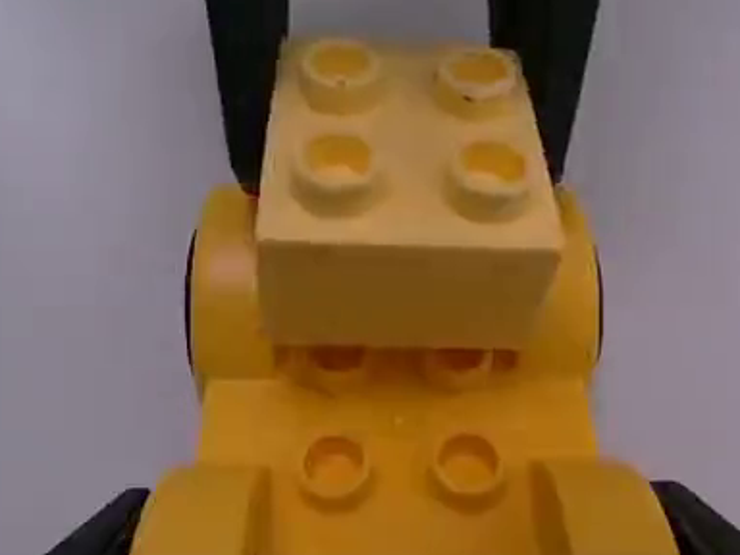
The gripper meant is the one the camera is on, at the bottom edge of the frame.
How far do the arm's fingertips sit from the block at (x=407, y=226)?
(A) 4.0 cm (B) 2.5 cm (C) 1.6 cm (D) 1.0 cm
(A)
